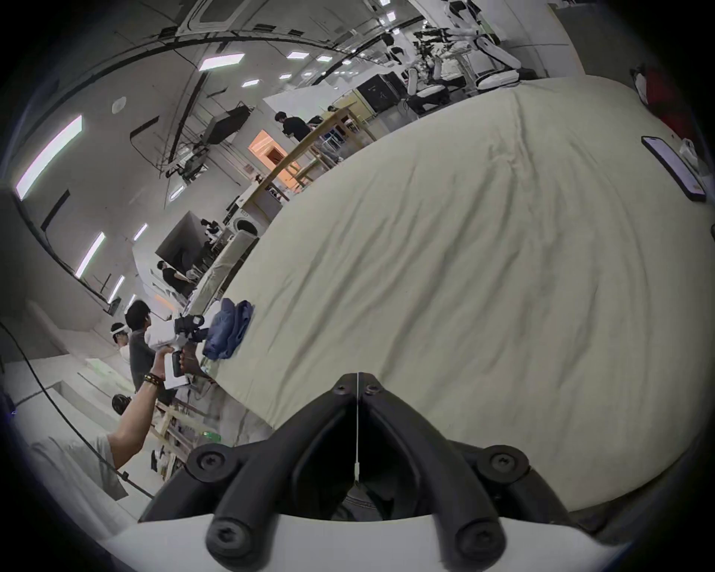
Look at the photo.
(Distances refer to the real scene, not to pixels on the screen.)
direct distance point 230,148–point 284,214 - 786.8 centimetres
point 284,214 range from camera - 114.1 centimetres
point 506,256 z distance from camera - 17.7 centimetres
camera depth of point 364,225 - 39.6 centimetres
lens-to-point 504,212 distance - 20.3 centimetres
